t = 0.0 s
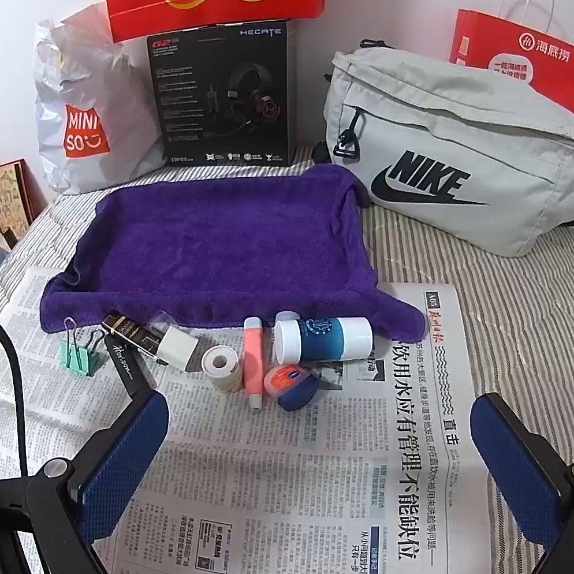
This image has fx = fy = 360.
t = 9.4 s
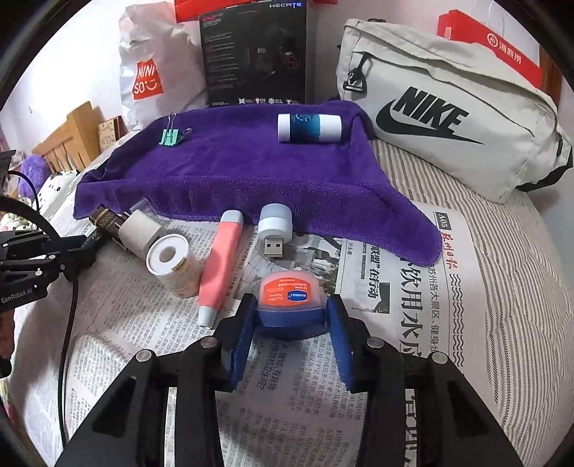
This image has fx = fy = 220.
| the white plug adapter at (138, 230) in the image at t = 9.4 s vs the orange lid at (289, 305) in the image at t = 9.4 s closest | the orange lid |
